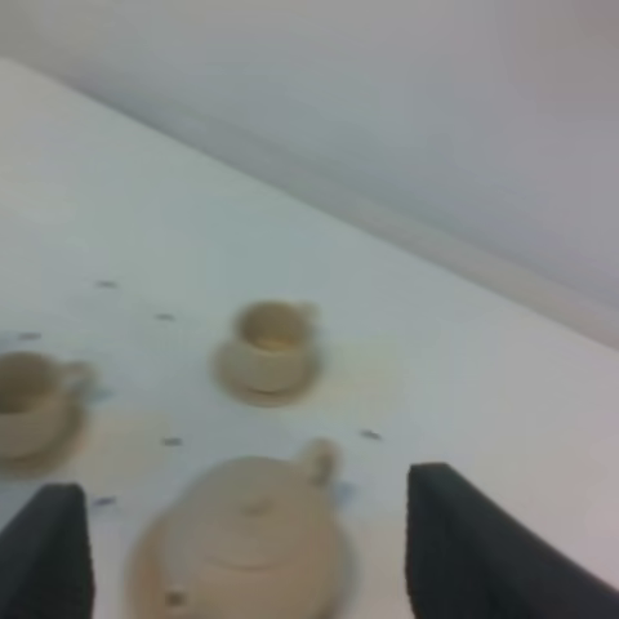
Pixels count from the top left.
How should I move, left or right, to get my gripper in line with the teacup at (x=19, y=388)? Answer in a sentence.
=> To center on the teacup at (x=19, y=388), the arm must translate left.
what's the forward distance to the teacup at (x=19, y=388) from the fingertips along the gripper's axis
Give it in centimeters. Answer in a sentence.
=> To be level with the teacup at (x=19, y=388), the gripper must still advance 31.8 cm.
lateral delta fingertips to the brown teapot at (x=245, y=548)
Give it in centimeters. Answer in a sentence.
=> With respect to the gripper tips, the lateral displacement of the brown teapot at (x=245, y=548) is 1.5 cm right.
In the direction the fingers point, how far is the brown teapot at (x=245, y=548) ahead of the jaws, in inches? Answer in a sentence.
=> Moving straight along its axis, the tool tip reaches the level of the brown teapot at (x=245, y=548) after 7.2 in.
